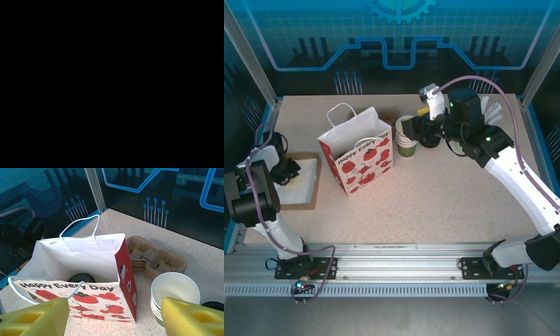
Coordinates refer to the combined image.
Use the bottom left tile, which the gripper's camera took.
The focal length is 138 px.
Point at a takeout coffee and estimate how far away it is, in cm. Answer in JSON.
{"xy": [81, 278], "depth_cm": 39.1}
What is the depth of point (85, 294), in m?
0.267
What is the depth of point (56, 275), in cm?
37.0
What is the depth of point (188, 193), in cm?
45.8
